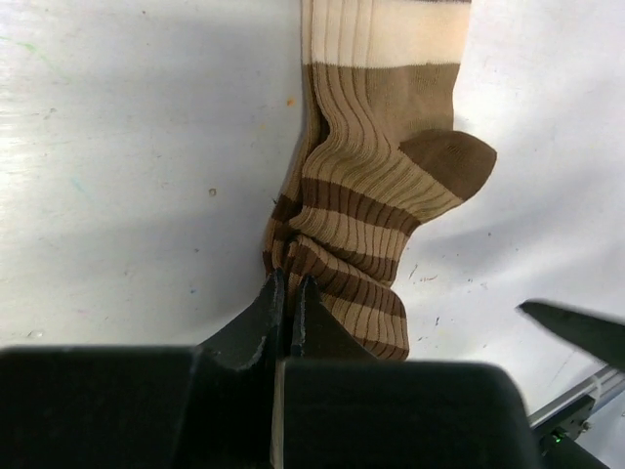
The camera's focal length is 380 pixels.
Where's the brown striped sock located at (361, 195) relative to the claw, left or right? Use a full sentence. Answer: Relative to my fingers, the brown striped sock located at (361, 195) is on my right.
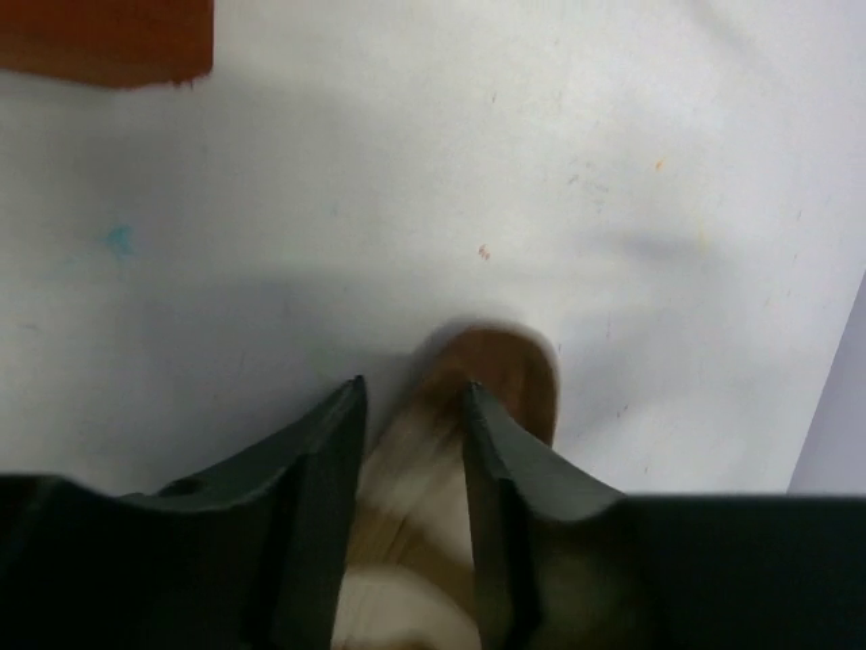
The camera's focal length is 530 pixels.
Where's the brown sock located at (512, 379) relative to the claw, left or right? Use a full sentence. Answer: Relative to my fingers, the brown sock located at (512, 379) is on my right.
